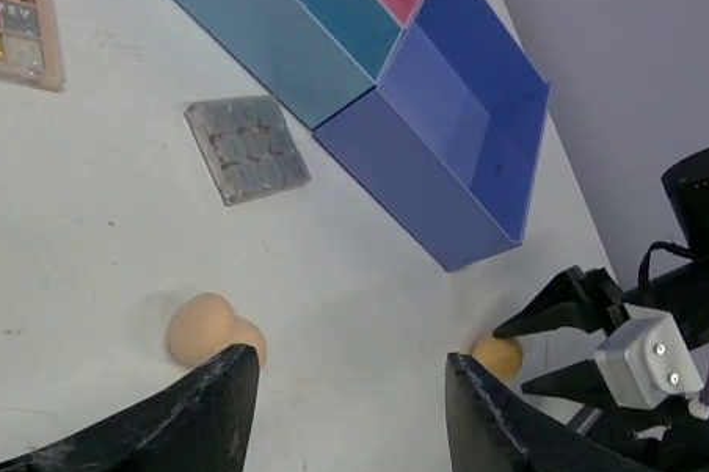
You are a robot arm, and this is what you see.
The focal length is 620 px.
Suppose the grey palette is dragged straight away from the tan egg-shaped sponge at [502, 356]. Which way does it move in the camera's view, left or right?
Left

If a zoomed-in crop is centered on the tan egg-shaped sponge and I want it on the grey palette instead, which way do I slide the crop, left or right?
Left

